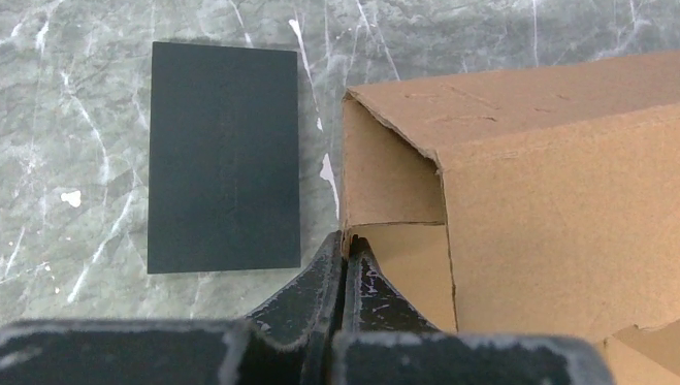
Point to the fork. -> I can't see the fork here.
Find a flat black rectangle. Give the pixel, then the depth in inches. -> (225,156), 12.4 in
